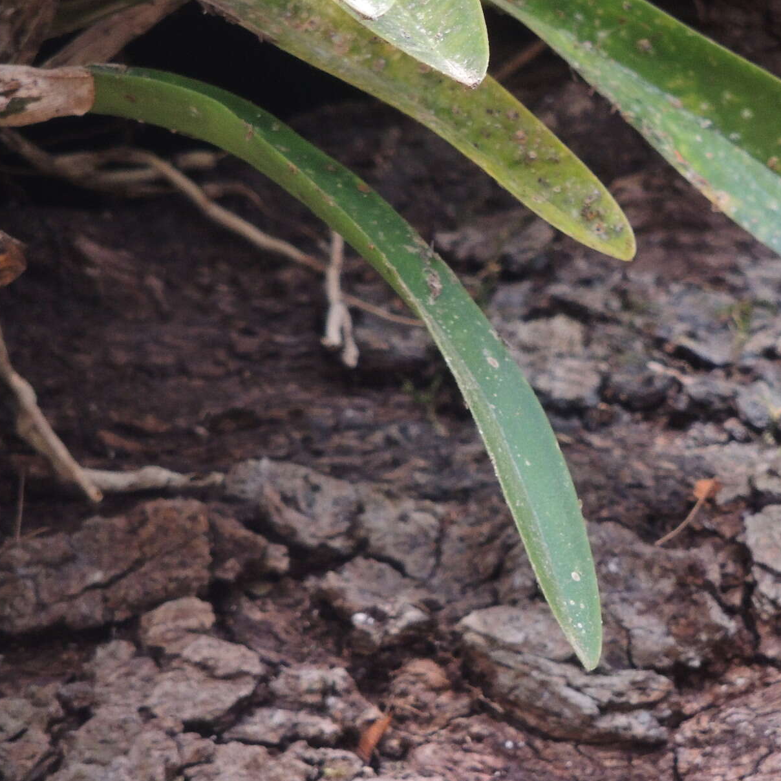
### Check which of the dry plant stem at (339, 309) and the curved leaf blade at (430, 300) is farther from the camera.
dry plant stem

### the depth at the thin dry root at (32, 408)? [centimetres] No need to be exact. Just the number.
18

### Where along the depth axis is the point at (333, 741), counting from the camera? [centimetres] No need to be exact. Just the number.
17

